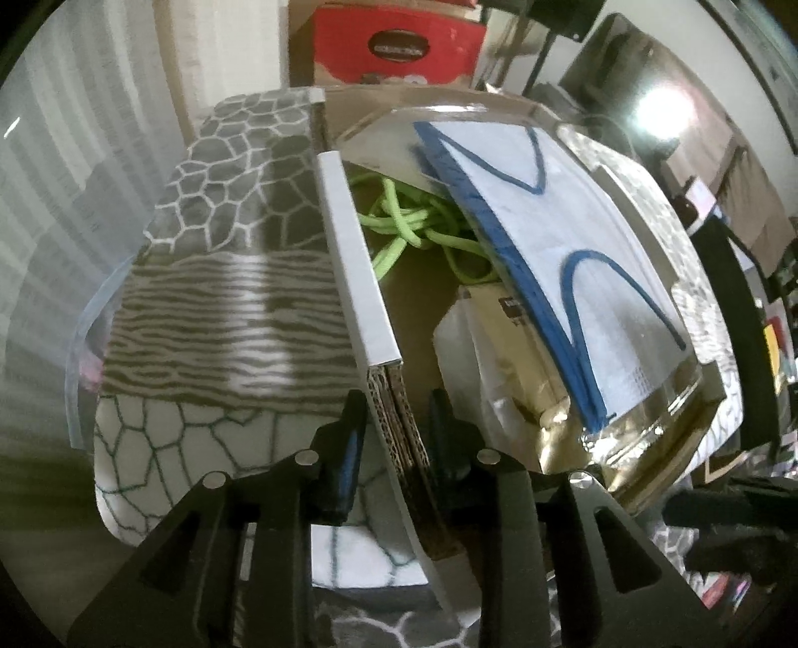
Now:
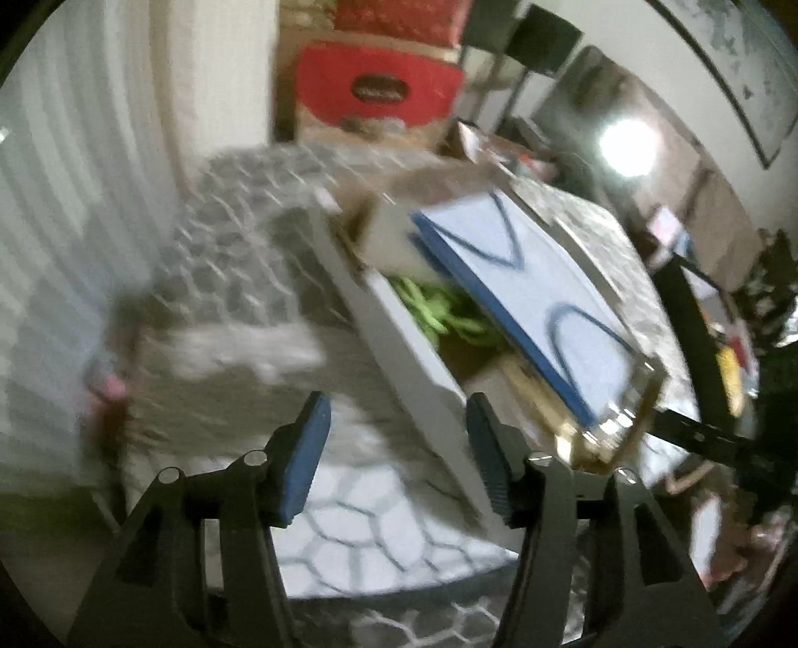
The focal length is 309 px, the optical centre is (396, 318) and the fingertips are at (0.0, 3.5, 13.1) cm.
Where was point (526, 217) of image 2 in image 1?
[565, 155]
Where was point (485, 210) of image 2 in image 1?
[512, 134]
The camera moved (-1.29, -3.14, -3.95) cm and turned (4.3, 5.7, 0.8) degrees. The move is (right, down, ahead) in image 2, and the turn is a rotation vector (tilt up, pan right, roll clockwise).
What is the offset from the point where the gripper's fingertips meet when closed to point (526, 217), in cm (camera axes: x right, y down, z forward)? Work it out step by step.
In image 1: (565, 155)
Lens distortion: too large to triangulate
Depth ≈ 23.5 cm
Right of the camera ≈ 11.0 cm
Down from the camera ≈ -8.6 cm
Offset = (right, down, depth) - fingertips = (11.0, -8.6, 23.5) - (0.0, 3.5, 13.1) = (11.0, -12.1, 10.4) cm
Is that point where the fingertips would close? no
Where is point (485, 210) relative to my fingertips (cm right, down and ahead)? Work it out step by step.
In image 1: (512, 134)
Lens distortion: too large to triangulate
Depth ≈ 22.5 cm
Right of the camera ≈ 7.0 cm
Down from the camera ≈ -8.5 cm
Offset = (right, down, depth) - fingertips = (7.0, -8.5, 22.5) - (0.0, 3.5, 13.1) = (7.0, -12.0, 9.4) cm
Is that point where the fingertips would close? no
